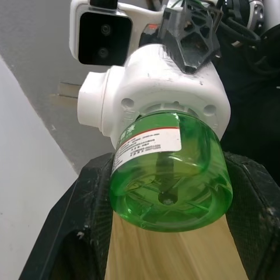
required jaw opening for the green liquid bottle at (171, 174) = 1.5 in.
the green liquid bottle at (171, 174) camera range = 2.7 in.
